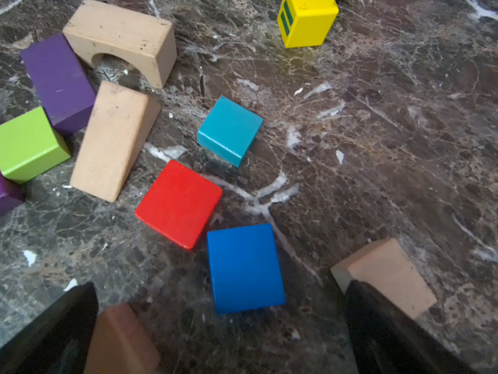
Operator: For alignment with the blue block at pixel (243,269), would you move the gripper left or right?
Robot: right
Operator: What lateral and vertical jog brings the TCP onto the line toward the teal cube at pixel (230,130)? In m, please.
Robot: 0.007 metres to the right, 0.032 metres up
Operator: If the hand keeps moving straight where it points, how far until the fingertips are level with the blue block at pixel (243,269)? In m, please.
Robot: 0.013 metres
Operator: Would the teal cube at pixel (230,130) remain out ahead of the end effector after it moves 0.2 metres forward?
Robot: no
